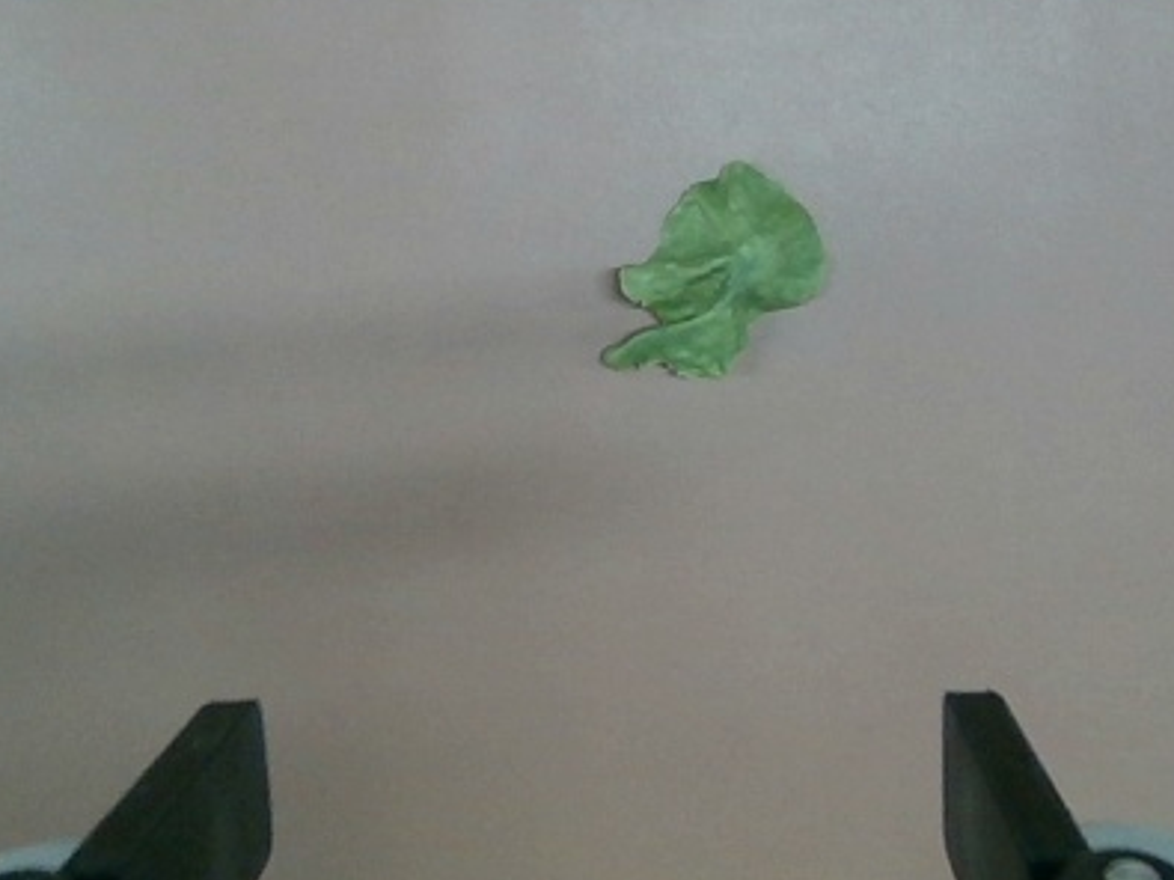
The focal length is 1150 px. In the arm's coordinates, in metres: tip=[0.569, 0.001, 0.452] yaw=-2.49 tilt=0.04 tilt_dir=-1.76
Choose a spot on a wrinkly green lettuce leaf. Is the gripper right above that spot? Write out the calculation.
Wrinkly green lettuce leaf: pixel (741, 257)
Where the gripper would land: (634, 327)
Offset right in the picture ≈ 0.056 m
Offset up in the picture ≈ 0.037 m
Picture right, in the arm's axes = (cos(yaw), sin(yaw)) = (cos(-2.49), sin(-2.49)) = (-0.795, -0.606)
Picture up, in the arm's axes = (-sin(yaw), cos(yaw)) = (0.606, -0.795)
Move = offset right · picture right + offset up · picture up = 0.056 · (-0.795, -0.606) + 0.037 · (0.606, -0.795) = (-0.022, -0.063) m
New position = tip + move = (0.569, 0.001) + (-0.022, -0.063) = (0.547, -0.062) m
Length of the move = √((-0.022)² + (-0.063)²) = 0.067 m
Lined up (within 0.02 m)? 0.067 ≥ 0.02, so no
